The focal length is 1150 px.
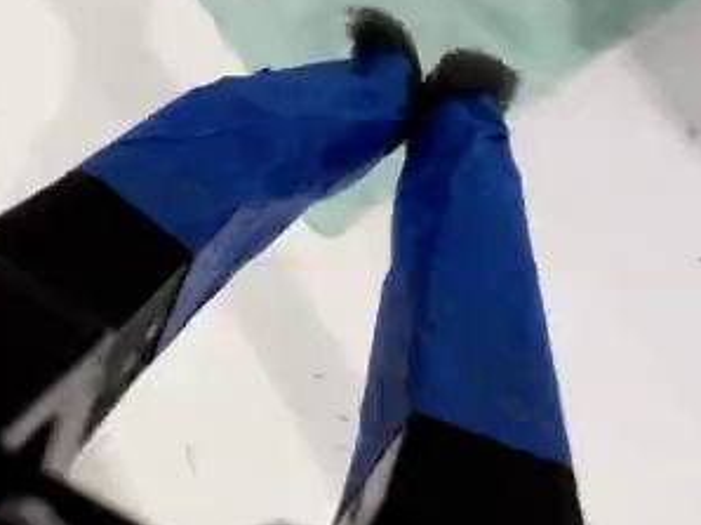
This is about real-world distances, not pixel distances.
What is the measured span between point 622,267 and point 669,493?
0.177ft

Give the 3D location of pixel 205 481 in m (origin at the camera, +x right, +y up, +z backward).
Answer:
(-0.049, -0.074, -0.402)

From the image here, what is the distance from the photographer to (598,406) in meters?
0.279

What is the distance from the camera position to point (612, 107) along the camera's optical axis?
25.7cm

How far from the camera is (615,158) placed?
26.0 cm

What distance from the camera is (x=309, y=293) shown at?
343mm

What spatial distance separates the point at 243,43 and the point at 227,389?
11.4cm

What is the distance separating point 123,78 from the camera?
0.382 metres

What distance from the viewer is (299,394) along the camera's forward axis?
356 mm

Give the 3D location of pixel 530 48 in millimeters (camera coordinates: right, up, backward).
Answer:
(42, 50, -267)

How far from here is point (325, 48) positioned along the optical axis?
1.033 feet

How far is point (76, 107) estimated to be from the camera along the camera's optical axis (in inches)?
15.85

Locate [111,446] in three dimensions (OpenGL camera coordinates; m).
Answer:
(-0.088, -0.068, -0.440)

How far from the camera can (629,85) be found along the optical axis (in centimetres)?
25.3
